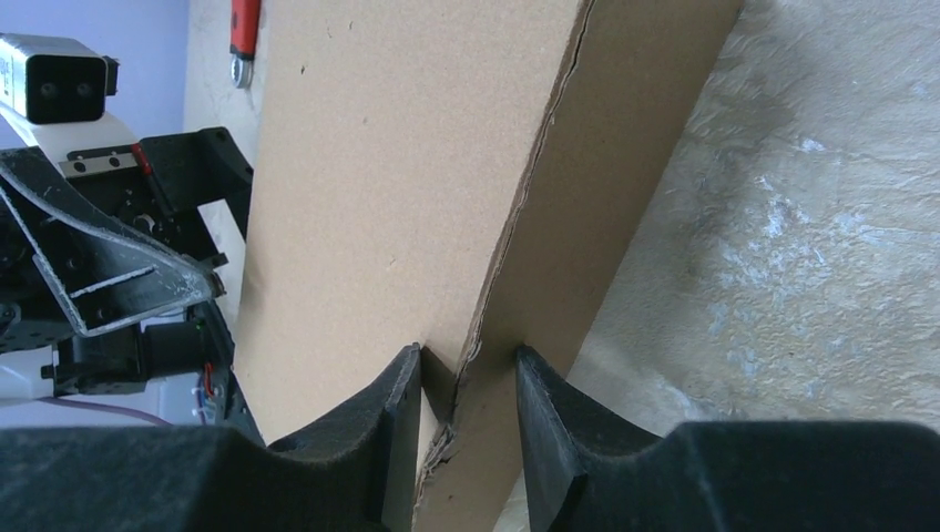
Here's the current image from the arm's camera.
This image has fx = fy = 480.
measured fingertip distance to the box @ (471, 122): 70 millimeters
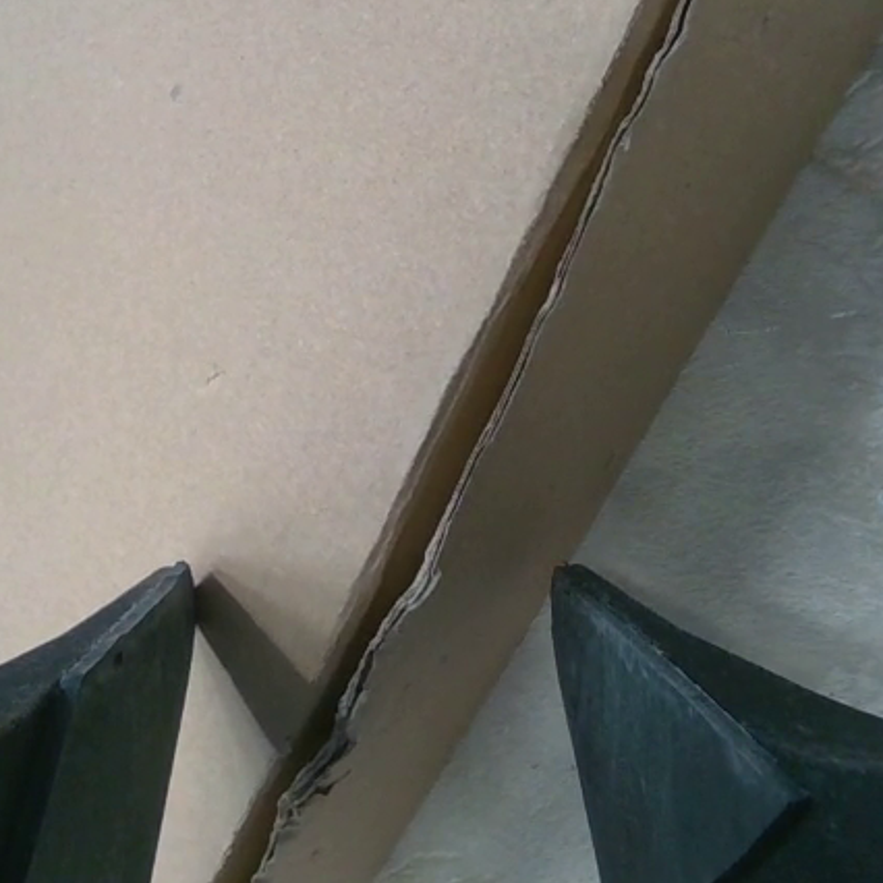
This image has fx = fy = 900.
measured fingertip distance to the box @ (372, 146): 67 millimeters
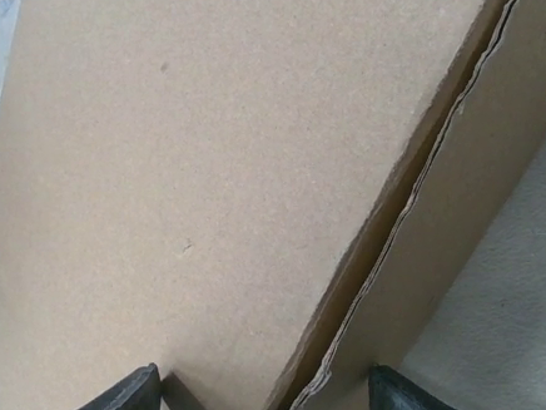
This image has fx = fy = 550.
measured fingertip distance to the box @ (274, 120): 65 millimeters
